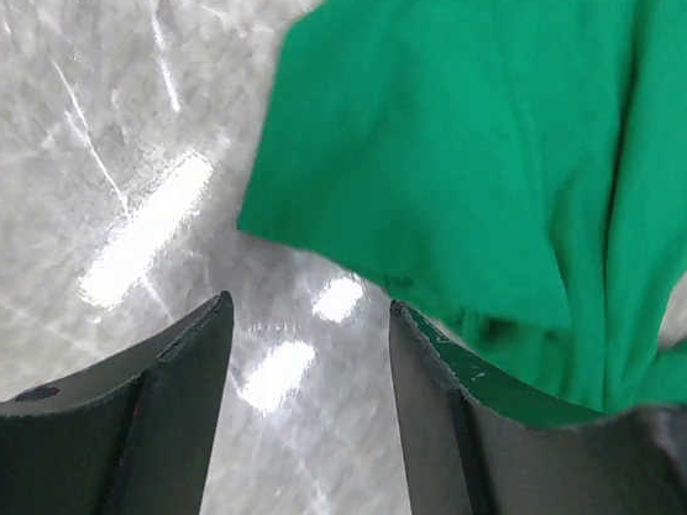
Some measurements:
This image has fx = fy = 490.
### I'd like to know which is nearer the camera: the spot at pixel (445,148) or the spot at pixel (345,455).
The spot at pixel (445,148).

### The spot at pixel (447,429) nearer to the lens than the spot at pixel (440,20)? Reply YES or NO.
YES.

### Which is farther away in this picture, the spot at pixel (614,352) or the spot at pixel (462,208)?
The spot at pixel (614,352).

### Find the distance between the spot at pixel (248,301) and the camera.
About 24.9 cm.

